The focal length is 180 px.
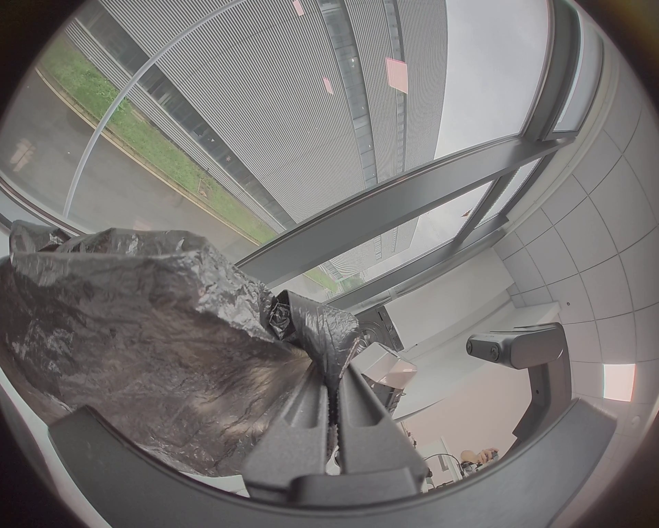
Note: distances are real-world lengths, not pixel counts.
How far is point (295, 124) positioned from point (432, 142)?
0.632m

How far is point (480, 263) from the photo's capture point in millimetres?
2093

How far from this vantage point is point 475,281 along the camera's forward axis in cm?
206.8

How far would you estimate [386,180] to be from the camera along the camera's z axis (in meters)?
0.658

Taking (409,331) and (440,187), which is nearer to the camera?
(440,187)

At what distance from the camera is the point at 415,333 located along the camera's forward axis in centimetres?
209.5

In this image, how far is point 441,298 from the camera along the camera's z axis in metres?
2.143

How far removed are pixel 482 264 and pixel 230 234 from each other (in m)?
2.960

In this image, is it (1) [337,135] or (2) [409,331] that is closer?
(1) [337,135]

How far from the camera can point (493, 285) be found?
199.1 cm

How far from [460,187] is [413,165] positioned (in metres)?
0.220

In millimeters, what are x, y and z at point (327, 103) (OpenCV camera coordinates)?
(-4, -390, 340)

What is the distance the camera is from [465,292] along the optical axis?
6.815 ft

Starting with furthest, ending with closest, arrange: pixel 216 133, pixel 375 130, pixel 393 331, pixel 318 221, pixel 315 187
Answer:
pixel 393 331
pixel 318 221
pixel 315 187
pixel 375 130
pixel 216 133

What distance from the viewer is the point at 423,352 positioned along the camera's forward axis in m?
2.205

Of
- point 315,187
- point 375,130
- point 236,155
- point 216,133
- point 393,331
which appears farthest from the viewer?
point 393,331

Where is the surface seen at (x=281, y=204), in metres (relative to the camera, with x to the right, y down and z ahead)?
(-0.165, -0.208, 0.588)

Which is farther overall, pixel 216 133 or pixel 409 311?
pixel 409 311

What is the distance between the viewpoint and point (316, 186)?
578 mm

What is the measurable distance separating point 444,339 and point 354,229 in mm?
2495

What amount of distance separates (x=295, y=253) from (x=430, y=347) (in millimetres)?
2517

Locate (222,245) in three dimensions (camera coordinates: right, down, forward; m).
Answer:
(-0.420, -0.075, 0.639)

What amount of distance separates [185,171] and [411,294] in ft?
8.055
